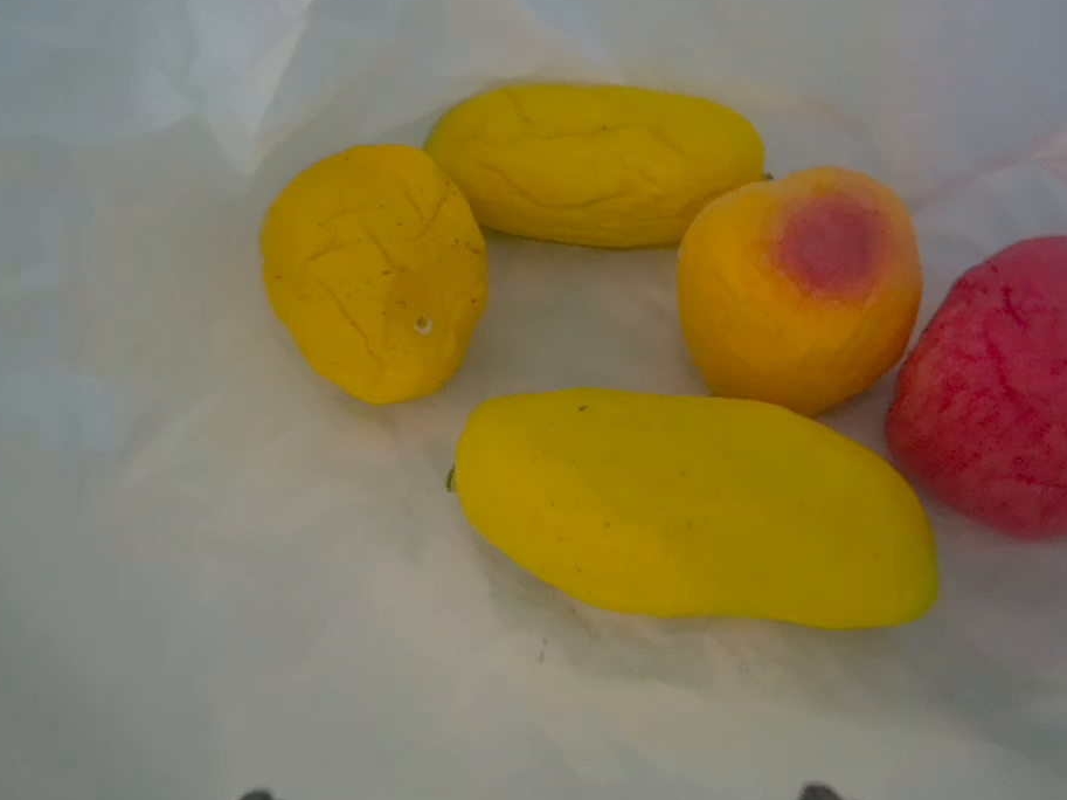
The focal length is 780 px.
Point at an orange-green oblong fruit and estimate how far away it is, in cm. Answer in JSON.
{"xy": [684, 508], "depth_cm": 19.8}
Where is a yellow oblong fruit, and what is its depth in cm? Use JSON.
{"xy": [590, 166], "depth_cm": 25.4}
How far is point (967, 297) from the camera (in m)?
0.210
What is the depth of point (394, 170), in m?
0.249
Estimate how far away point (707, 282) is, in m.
0.230
